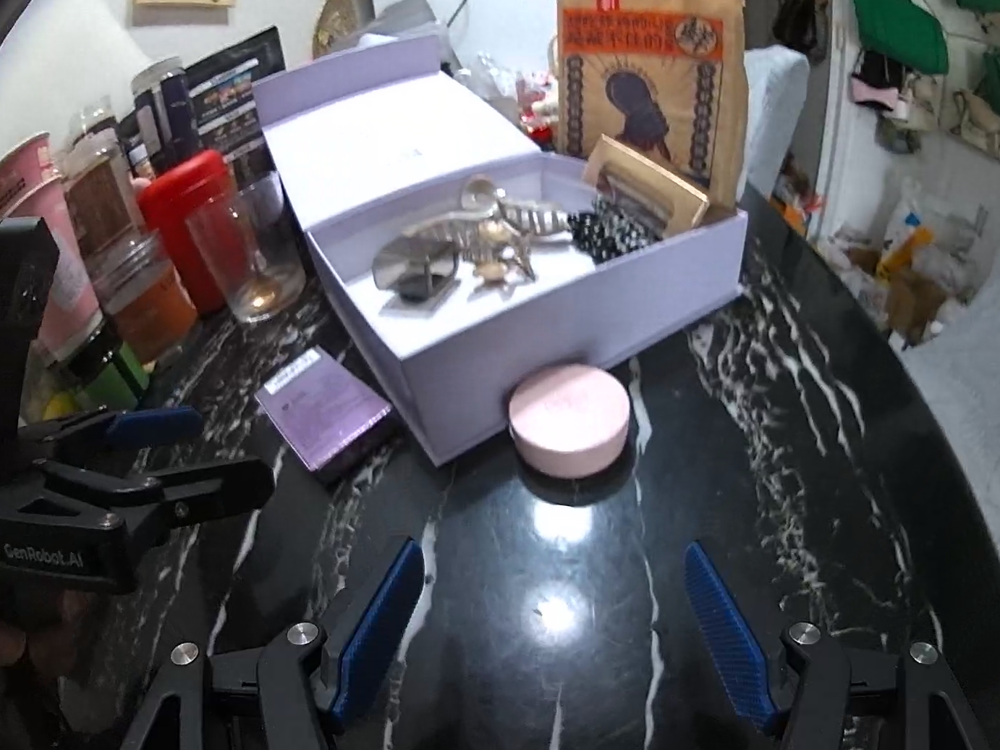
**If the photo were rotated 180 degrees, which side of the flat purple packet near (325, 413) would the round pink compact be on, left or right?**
left

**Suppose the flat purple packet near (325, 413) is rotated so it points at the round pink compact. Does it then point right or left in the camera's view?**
right

